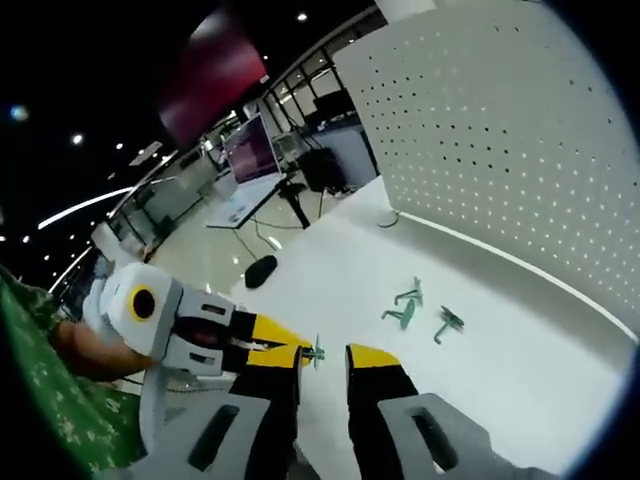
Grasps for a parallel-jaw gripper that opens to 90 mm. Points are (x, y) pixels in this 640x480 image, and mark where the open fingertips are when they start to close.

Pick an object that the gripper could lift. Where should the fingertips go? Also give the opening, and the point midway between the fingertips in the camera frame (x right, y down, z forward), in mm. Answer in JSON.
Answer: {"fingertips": [[408, 289], [429, 290]], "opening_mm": 35, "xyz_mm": [145, 66, 294]}

